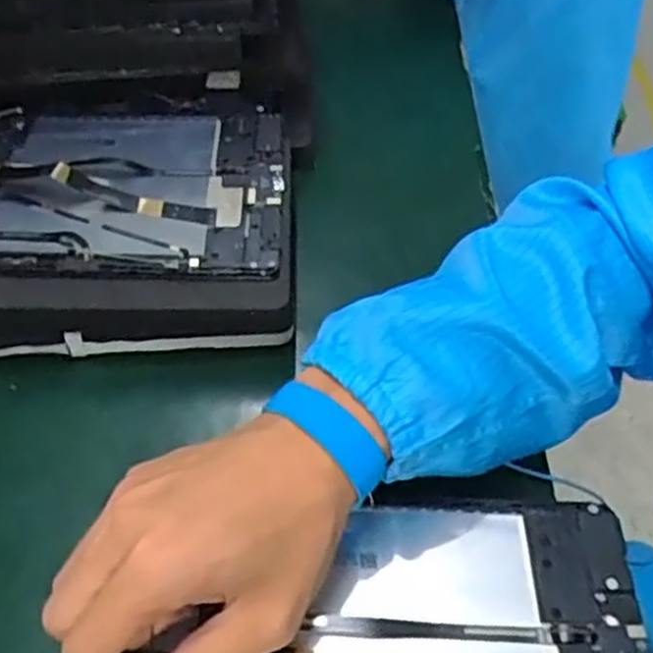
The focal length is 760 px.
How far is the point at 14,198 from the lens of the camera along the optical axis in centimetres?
46.0

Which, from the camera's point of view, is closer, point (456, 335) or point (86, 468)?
point (456, 335)

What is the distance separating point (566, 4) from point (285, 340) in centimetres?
62.2

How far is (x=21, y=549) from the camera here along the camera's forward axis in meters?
0.381

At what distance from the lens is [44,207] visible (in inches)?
17.95

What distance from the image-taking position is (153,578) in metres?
0.284

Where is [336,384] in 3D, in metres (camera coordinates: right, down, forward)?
(0.004, 0.026, 0.341)

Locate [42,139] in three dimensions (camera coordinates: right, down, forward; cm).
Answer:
(-19.6, -12.9, 51.0)

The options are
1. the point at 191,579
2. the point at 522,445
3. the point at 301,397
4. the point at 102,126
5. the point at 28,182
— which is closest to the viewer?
the point at 191,579

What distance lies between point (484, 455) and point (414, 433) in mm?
49

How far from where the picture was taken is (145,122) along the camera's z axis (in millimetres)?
516

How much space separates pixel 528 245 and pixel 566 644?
0.608 ft

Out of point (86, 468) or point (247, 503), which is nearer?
point (247, 503)

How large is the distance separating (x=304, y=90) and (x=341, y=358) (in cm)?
29.3

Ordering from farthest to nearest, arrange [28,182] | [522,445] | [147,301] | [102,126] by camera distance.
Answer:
[102,126], [28,182], [147,301], [522,445]

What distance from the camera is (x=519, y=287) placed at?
385 millimetres

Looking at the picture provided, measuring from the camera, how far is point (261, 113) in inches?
20.62

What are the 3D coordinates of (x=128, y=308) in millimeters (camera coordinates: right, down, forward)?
(-111, -10, 418)

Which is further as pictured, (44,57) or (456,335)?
(44,57)

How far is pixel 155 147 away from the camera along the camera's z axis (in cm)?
49.9

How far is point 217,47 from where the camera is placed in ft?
1.657

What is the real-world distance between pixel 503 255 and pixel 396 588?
198 millimetres

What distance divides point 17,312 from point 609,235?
1.051ft
